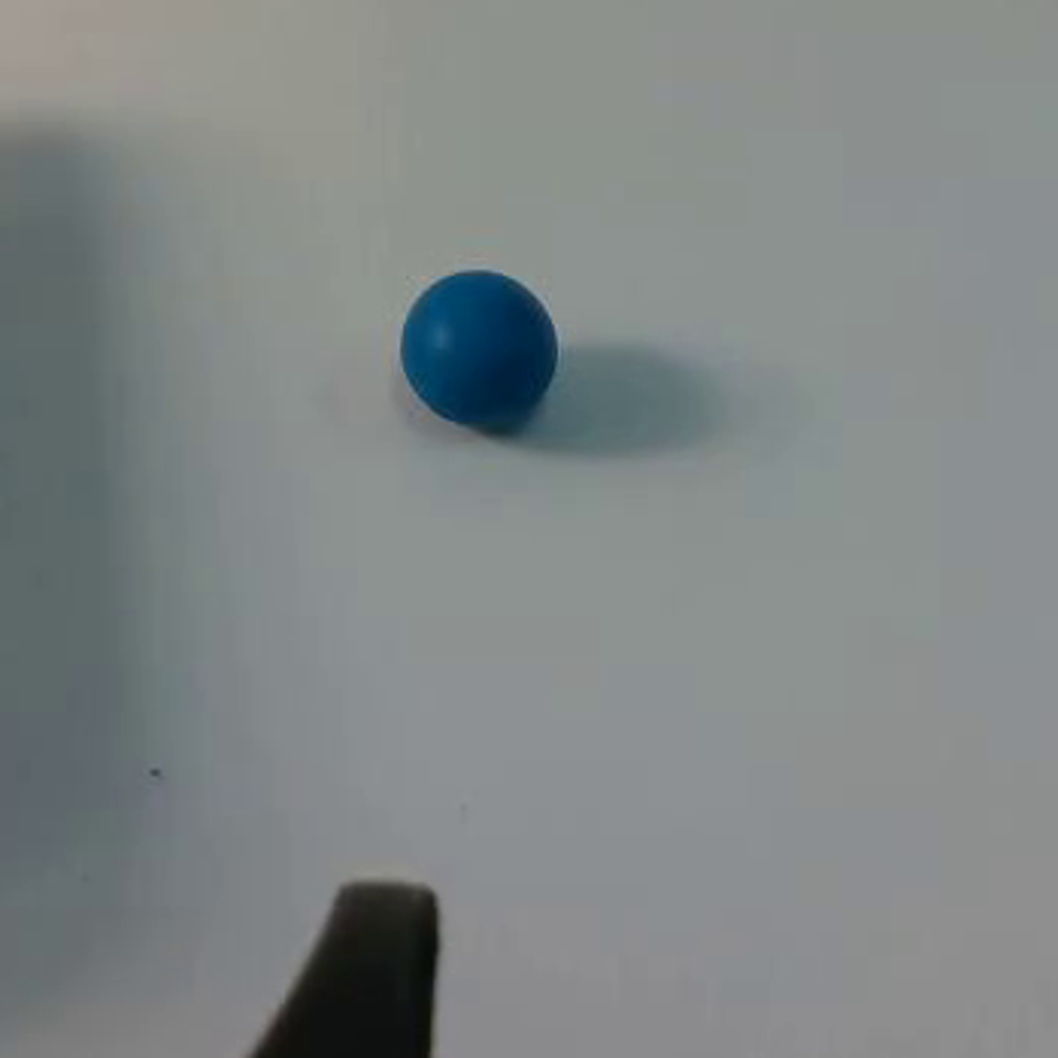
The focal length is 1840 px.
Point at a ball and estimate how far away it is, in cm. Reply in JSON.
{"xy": [480, 344], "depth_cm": 49.6}
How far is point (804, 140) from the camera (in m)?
0.603
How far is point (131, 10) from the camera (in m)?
0.661
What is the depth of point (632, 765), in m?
0.452
